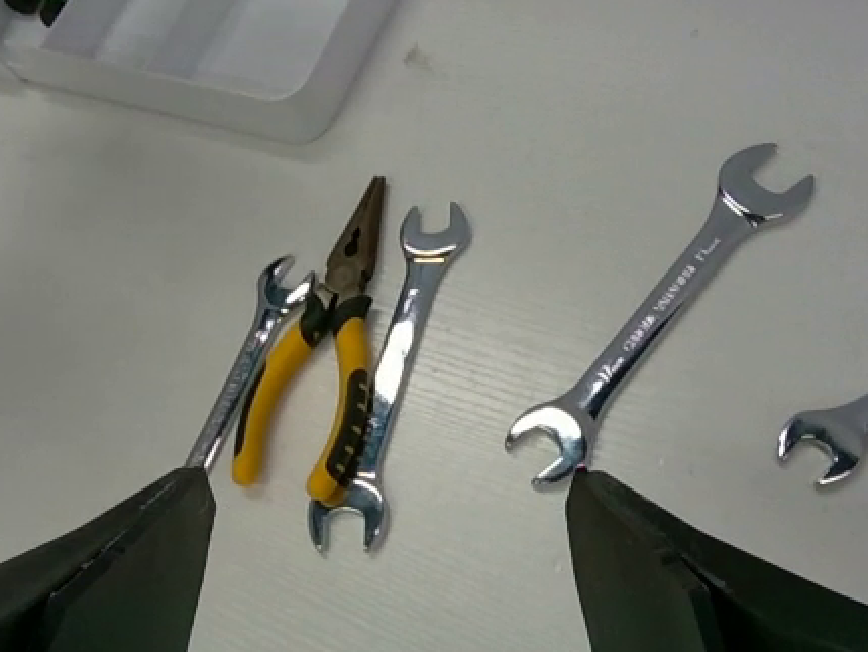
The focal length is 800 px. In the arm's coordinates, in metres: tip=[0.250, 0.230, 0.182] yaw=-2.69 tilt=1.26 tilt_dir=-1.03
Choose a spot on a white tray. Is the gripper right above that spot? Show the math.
White tray: at (233, 11)
Spot straight below the gripper: (511, 600)
Error right in the picture ≈ -0.141 m
Error up in the picture ≈ 0.340 m
Picture right, in the arm's axes = (cos(yaw), sin(yaw)) = (cos(-2.69), sin(-2.69)) = (-0.900, -0.436)
Picture up, in the arm's axes = (-sin(yaw), cos(yaw)) = (0.436, -0.900)
Move = error right · picture right + error up · picture up = -0.141 · (-0.900, -0.436) + 0.340 · (0.436, -0.900) = (0.275, -0.245) m
Goal = tip + move = (0.250, 0.230) + (0.275, -0.245) = (0.525, -0.015) m
Length of the move = √(0.275² + (-0.245)²) = 0.368 m
Lined up (within 0.02 m)? 0.368 ≥ 0.02, so no
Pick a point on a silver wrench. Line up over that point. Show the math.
Silver wrench: at (743, 206)
Spot straight below the gripper: (511, 600)
Error right in the picture ≈ 0.110 m
Error up in the picture ≈ 0.159 m
Picture right, in the arm's axes = (cos(yaw), sin(yaw)) = (cos(-2.69), sin(-2.69)) = (-0.900, -0.436)
Picture up, in the arm's axes = (-sin(yaw), cos(yaw)) = (0.436, -0.900)
Move = error right · picture right + error up · picture up = 0.110 · (-0.900, -0.436) + 0.159 · (0.436, -0.900) = (-0.030, -0.191) m
Goal = tip + move = (0.250, 0.230) + (-0.030, -0.191) = (0.220, 0.039) m
Length of the move = √((-0.030)² + (-0.191)²) = 0.193 m
Lined up before the move (within 0.02 m)? 0.193 ≥ 0.02, so no
